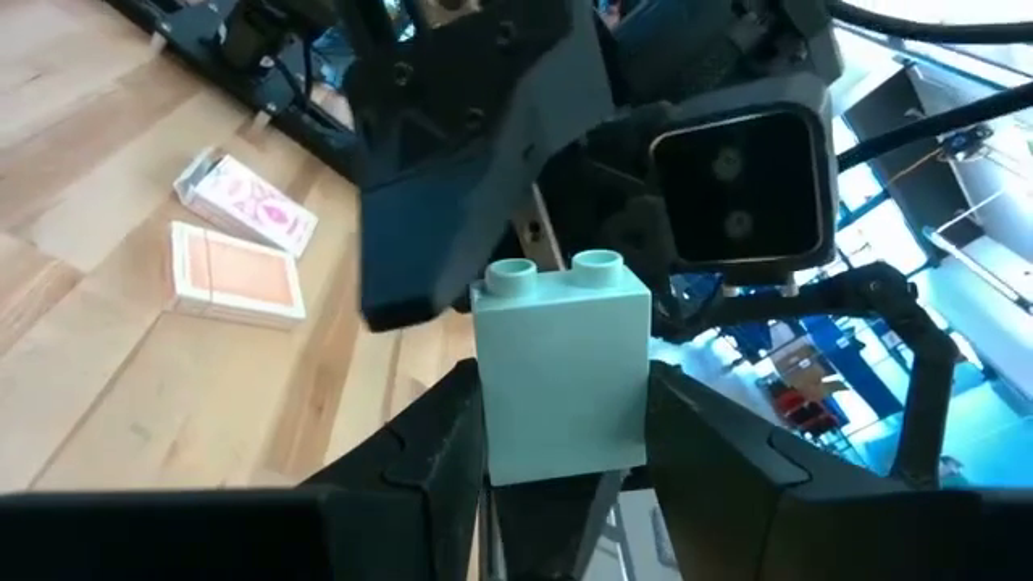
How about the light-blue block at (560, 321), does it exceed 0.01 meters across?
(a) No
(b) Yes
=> b
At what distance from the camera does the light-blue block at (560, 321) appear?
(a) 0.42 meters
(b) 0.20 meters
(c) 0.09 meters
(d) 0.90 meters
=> c
